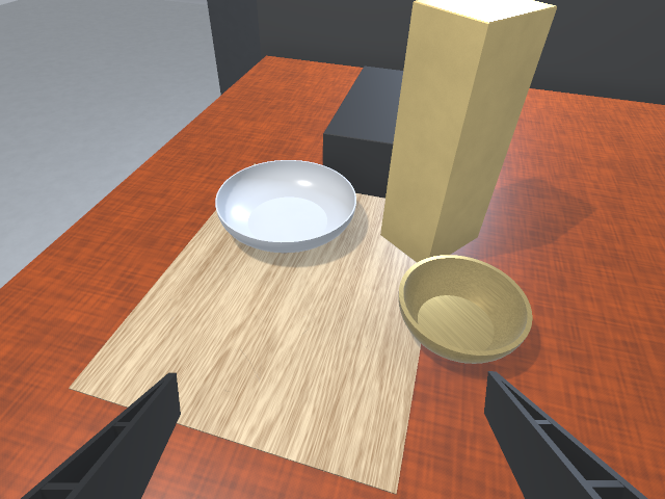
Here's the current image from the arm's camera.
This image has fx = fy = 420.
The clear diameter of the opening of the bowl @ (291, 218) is 0.146 m.
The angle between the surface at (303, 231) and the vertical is 90°.
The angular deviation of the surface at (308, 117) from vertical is 90°.
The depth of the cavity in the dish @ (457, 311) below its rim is 0.033 m.
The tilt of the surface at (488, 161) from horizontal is 90°.
